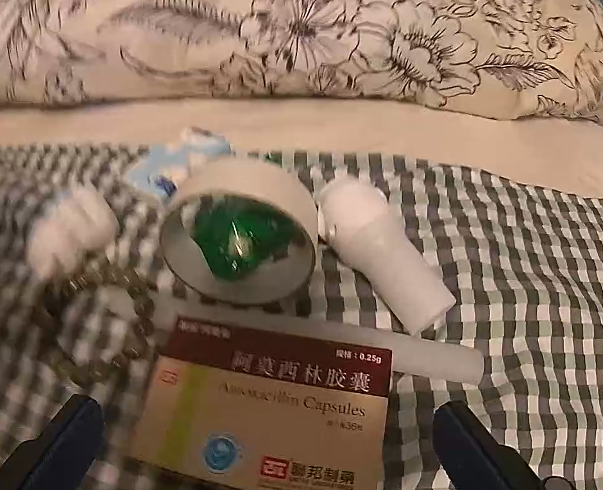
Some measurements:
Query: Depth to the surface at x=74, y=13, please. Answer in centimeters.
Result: 29cm.
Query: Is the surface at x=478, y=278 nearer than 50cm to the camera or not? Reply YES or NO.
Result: YES.
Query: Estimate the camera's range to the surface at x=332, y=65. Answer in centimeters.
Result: 33cm.
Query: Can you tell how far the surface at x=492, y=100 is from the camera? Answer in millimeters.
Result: 365mm.
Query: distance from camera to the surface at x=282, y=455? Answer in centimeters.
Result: 14cm.
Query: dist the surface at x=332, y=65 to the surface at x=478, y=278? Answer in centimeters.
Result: 22cm.
